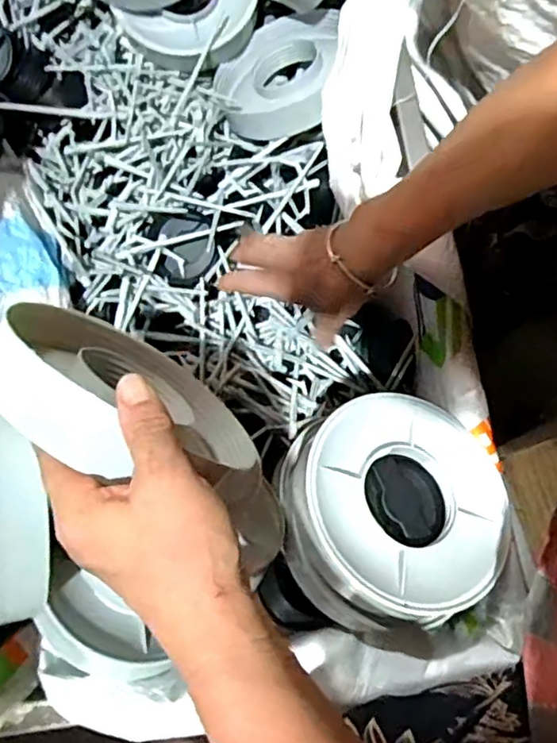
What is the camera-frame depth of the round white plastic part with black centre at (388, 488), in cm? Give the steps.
Opposite edges: (385, 393), (385, 630)
Actual size across the view ≈ 18.0 cm
Size in pixels = 630 - 393 = 237 px
Focal length ≈ 580 px
Distance = focal length × actual size / size in pixels = 580 × 18.0 / 237 = 44.1 cm
